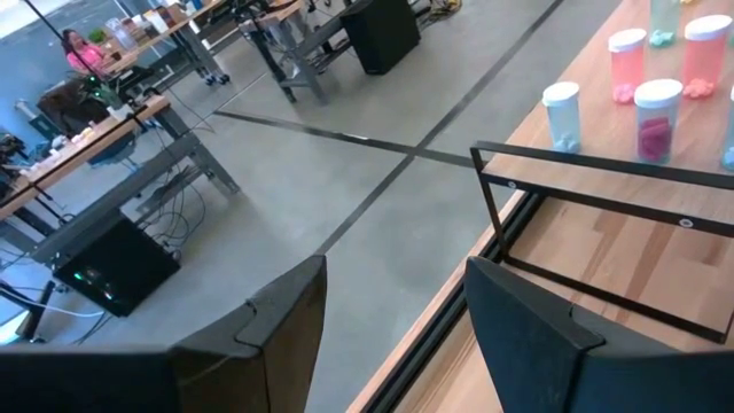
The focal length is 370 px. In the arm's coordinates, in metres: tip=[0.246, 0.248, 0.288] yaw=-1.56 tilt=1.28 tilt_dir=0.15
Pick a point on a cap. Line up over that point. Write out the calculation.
Cap: pixel (658, 92)
Spot straight below the gripper: below the picture
Offset right in the picture ≈ 0.165 m
Offset up in the picture ≈ 0.173 m
Picture right, in the arm's axes = (cos(yaw), sin(yaw)) = (cos(-1.56), sin(-1.56)) = (0.011, -1.000)
Picture up, in the arm's axes = (-sin(yaw), cos(yaw)) = (1.000, 0.011)
Move = offset right · picture right + offset up · picture up = 0.165 · (0.011, -1.000) + 0.173 · (1.000, 0.011) = (0.175, -0.163) m
Target = tip + move = (0.246, 0.248) + (0.175, -0.163) = (0.421, 0.085) m
Distance to move = √(0.175² + (-0.163)²) = 0.239 m
Lined up before moving (within 0.02 m)? 0.239 ≥ 0.02, so no
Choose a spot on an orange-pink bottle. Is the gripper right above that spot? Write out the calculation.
Orange-pink bottle: pixel (627, 39)
Spot straight below the gripper: below the picture
Offset right in the picture ≈ 0.189 m
Offset up in the picture ≈ 0.258 m
Picture right, in the arm's axes = (cos(yaw), sin(yaw)) = (cos(-1.56), sin(-1.56)) = (0.011, -1.000)
Picture up, in the arm's axes = (-sin(yaw), cos(yaw)) = (1.000, 0.011)
Move = offset right · picture right + offset up · picture up = 0.189 · (0.011, -1.000) + 0.258 · (1.000, 0.011) = (0.260, -0.186) m
Target = tip + move = (0.246, 0.248) + (0.260, -0.186) = (0.506, 0.062) m
Distance to move = √(0.260² + (-0.186)²) = 0.320 m
Lined up (within 0.02 m)? 0.320 ≥ 0.02, so no
